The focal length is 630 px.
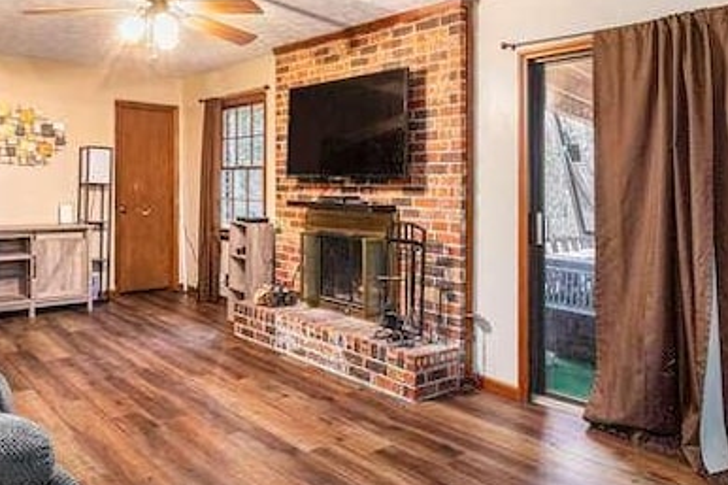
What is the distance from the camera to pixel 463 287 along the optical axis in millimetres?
4020

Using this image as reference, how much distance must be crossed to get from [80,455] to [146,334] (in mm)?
2258

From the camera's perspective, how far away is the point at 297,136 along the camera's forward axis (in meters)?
4.98

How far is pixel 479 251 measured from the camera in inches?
158

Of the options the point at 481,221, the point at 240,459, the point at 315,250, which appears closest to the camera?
the point at 240,459

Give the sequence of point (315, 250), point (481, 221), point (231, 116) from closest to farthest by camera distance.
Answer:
point (481, 221) < point (315, 250) < point (231, 116)

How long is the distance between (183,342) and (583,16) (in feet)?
11.6

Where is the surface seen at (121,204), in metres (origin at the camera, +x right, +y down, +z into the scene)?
(-2.59, -0.40, 6.49)

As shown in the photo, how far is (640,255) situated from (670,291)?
8.4 inches

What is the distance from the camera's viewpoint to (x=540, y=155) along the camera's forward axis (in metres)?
3.76

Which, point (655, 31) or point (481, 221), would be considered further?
point (481, 221)

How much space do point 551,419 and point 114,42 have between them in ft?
14.4

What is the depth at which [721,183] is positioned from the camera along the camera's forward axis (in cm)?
293

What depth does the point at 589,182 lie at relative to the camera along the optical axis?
3.68 meters

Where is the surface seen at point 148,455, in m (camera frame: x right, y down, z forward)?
(-0.99, 0.97, 2.84)

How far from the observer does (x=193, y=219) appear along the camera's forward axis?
6933 mm

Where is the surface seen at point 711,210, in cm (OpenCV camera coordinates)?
(153, -15, 291)

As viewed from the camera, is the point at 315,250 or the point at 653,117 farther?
the point at 315,250

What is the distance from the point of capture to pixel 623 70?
3.20m

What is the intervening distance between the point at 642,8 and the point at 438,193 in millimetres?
1533

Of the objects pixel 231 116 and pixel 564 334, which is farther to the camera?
pixel 231 116

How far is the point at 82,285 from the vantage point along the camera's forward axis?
5856 mm

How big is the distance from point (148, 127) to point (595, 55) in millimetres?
4932
